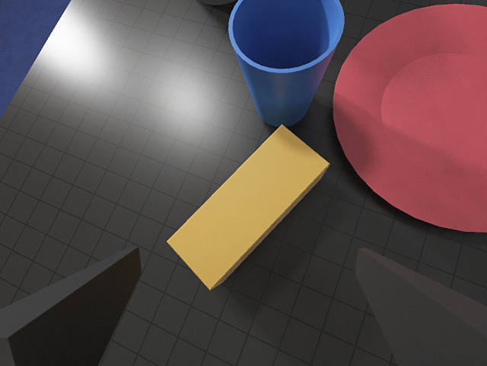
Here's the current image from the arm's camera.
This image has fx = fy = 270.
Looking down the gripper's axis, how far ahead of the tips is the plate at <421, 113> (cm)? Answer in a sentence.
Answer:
The forward distance from the fingertips along the approach axis to the plate at <421, 113> is 16.8 cm.
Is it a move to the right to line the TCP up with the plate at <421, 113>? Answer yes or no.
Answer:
yes
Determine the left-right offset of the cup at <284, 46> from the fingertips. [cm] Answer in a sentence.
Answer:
The left/right displacement of the cup at <284, 46> relative to the tool tip is 3.5 cm right.
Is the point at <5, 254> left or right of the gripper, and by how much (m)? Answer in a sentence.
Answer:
The lateral shift required before the jaws line up with the point at <5, 254> is 0.269 m left.
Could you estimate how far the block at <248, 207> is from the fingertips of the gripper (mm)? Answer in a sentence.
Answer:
From the end effector fingertips to the block at <248, 207> it is 94 mm.
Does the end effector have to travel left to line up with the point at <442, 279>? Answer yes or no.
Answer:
no
